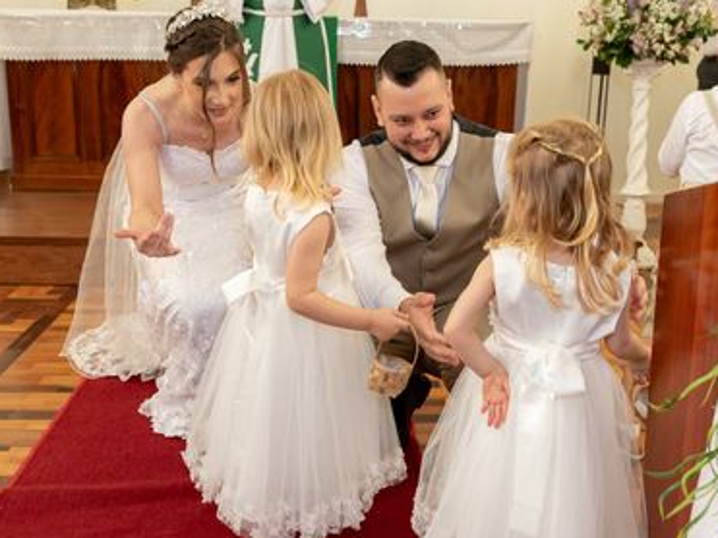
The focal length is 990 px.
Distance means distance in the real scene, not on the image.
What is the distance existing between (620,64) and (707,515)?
5.34 meters

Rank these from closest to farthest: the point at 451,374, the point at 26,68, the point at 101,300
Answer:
the point at 451,374 < the point at 101,300 < the point at 26,68

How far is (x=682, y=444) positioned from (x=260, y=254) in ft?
3.67

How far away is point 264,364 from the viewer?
243cm

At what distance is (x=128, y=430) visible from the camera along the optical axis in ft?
11.0

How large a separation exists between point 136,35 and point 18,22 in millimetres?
720

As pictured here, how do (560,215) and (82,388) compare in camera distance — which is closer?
(560,215)

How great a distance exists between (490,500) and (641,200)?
5016 mm

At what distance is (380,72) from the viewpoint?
257 centimetres

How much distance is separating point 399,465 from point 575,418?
764mm

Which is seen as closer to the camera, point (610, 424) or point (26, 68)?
point (610, 424)

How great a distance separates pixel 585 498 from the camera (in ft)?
6.74

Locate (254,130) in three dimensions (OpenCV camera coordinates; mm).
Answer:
(-253, -335, 2399)

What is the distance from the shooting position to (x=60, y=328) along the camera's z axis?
4.48 meters

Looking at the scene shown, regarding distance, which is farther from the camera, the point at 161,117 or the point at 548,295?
the point at 161,117

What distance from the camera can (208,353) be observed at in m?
3.43

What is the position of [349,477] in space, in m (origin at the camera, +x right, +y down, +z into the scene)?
(-0.02, 0.54, 2.55)

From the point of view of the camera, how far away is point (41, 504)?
2821 mm

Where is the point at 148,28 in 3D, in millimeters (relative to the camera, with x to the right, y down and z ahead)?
(-1336, -1527, 6295)

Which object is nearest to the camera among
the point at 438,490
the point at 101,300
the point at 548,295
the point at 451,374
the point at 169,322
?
the point at 548,295

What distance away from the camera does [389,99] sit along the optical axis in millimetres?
2551

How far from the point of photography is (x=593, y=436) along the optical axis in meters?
2.14

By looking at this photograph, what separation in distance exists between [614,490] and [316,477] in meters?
0.74
